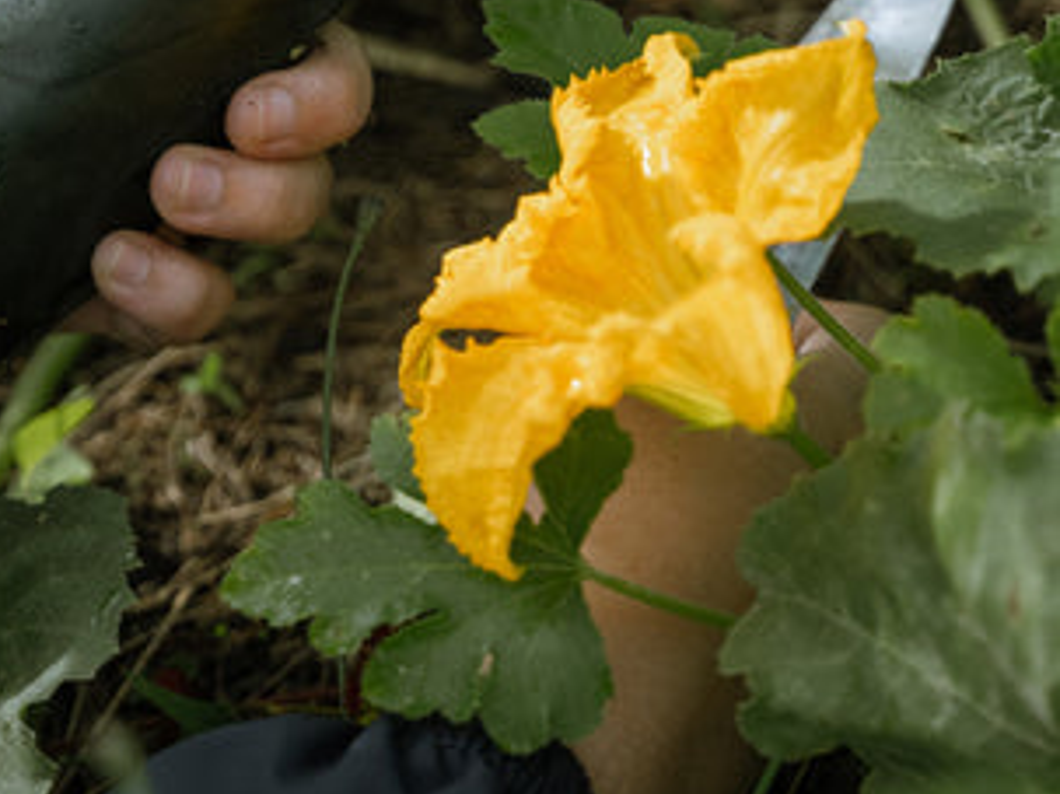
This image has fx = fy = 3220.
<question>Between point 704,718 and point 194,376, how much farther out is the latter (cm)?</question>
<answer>17 centimeters.</answer>
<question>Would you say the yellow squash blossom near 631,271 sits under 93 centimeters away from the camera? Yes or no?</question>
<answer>Yes.</answer>
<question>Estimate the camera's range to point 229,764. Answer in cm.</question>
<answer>58 centimeters.</answer>
